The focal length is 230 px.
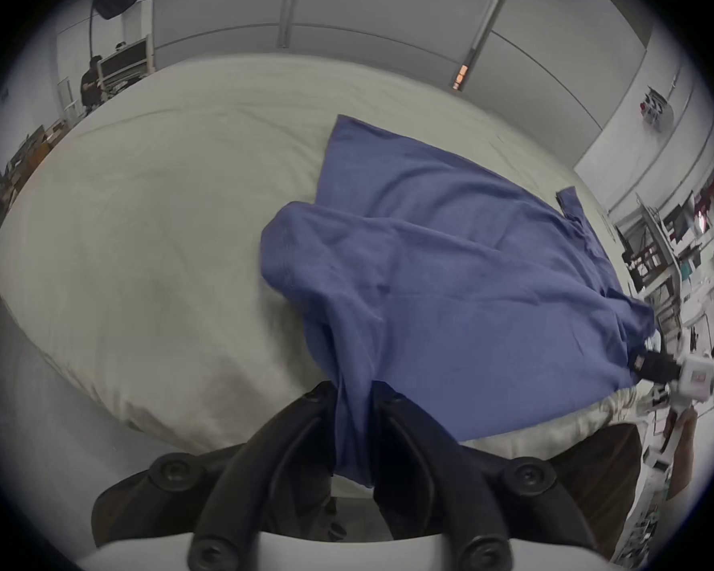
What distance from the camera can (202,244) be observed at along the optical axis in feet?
0.42

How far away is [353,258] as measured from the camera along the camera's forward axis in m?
0.15

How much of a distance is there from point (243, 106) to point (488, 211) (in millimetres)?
318

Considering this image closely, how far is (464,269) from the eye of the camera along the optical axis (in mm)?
181

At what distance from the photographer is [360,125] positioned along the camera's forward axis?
21.5 centimetres

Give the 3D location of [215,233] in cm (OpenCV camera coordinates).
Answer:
(-9.5, -3.5, 13.2)

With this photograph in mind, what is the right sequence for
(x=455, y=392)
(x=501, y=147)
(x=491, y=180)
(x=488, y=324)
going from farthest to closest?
(x=501, y=147) > (x=491, y=180) > (x=488, y=324) > (x=455, y=392)

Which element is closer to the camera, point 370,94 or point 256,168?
point 256,168

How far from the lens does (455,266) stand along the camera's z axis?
18.0 centimetres

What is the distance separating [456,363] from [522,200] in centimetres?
25.2

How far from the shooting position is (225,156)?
157 millimetres

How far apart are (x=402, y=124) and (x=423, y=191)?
132 mm

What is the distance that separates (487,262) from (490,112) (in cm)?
75.7

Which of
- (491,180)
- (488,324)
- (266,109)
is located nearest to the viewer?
(488,324)

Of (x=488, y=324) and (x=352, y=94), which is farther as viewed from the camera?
(x=352, y=94)

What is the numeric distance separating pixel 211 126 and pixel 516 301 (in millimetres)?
364

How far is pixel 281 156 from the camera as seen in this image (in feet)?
0.56

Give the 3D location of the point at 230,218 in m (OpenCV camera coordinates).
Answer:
(-0.087, -0.046, 0.138)

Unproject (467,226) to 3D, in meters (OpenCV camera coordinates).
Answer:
(0.110, -0.059, 0.206)

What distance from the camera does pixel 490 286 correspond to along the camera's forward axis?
7.17 inches

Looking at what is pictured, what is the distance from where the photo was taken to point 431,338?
156mm

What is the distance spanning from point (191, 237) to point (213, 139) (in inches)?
4.71
